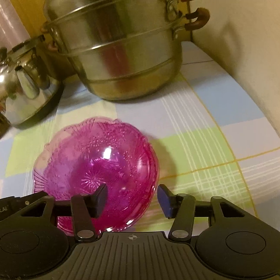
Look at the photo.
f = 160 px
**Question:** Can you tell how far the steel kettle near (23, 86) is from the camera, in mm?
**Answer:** Around 288 millimetres.

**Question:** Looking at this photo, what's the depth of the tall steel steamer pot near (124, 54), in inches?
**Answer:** Close to 9.9 inches.

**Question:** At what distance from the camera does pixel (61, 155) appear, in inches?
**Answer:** It's roughly 10.0 inches from the lens.

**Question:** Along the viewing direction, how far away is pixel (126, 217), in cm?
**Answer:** It's about 17.9 centimetres away.

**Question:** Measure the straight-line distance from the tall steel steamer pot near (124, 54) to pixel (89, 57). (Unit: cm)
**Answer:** roughly 6.6 centimetres

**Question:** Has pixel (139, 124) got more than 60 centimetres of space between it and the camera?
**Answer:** no

